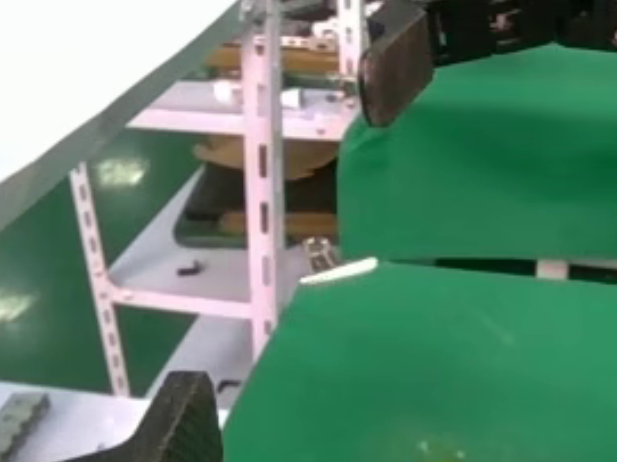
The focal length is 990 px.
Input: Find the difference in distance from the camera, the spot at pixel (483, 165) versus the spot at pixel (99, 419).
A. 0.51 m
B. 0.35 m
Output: A
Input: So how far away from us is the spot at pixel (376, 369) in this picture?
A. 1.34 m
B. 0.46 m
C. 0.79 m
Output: C
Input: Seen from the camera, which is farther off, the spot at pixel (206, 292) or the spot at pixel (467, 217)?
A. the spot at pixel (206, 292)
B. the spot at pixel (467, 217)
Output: A
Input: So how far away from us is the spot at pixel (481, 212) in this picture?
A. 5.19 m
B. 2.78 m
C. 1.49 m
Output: C
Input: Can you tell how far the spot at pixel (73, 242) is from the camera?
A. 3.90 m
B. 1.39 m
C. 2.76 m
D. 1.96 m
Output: C
